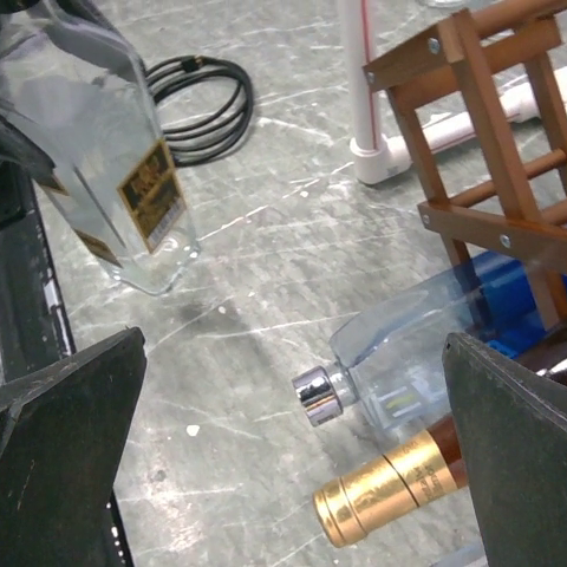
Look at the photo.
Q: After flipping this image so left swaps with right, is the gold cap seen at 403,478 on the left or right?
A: left
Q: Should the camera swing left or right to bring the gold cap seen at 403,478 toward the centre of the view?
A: right
